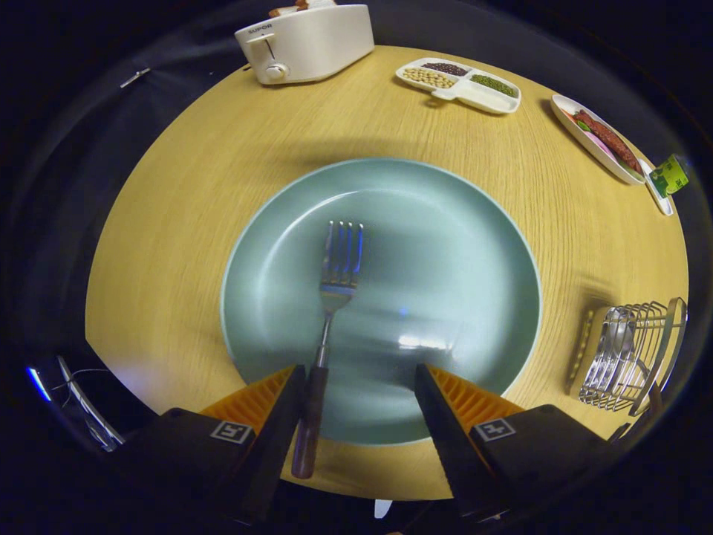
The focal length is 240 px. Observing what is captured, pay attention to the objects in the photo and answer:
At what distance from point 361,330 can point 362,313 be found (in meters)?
0.012

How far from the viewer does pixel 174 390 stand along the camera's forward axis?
153mm

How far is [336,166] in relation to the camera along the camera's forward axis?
0.147 m

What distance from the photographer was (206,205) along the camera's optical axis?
7.52 inches

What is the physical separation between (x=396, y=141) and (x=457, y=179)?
8.6cm

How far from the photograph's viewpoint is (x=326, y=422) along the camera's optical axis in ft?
0.404

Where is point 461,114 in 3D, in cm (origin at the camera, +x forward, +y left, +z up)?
(19.5, -11.1, 19.2)

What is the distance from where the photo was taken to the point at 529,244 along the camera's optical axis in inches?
6.08

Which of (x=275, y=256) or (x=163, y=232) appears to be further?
(x=163, y=232)

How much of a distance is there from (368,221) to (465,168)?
0.342ft

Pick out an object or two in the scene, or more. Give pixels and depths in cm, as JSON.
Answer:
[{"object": "plate", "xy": [476, 245], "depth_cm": 15.0}]

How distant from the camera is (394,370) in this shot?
138 mm

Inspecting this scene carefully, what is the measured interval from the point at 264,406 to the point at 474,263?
0.155 meters

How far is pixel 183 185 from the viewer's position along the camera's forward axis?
0.204m

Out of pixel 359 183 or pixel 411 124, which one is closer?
pixel 359 183

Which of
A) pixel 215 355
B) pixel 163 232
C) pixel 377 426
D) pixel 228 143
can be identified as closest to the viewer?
pixel 377 426

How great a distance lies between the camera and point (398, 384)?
13.5cm

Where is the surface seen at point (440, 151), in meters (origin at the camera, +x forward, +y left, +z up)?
(0.182, -0.072, 0.117)
